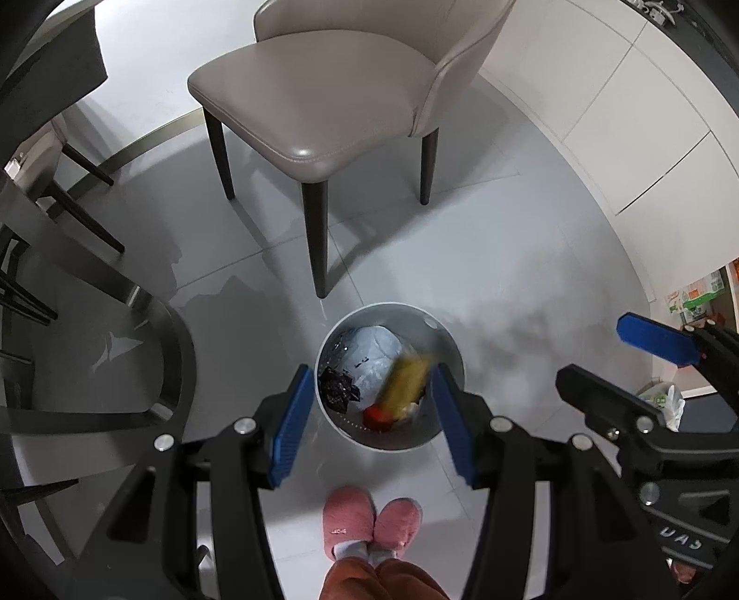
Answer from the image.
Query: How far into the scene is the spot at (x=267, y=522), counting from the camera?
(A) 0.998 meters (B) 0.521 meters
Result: (B) 0.521 meters
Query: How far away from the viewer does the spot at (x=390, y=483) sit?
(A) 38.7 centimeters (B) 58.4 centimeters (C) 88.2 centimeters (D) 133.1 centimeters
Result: (B) 58.4 centimeters
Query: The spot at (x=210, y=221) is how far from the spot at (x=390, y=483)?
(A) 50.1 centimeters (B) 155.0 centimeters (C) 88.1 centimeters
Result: (C) 88.1 centimeters
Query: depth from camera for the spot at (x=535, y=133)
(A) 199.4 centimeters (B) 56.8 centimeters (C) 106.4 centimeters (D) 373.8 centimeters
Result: (C) 106.4 centimeters
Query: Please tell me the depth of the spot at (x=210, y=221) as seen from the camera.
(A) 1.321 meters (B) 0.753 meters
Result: (B) 0.753 meters
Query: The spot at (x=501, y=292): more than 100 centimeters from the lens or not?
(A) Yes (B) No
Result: (B) No
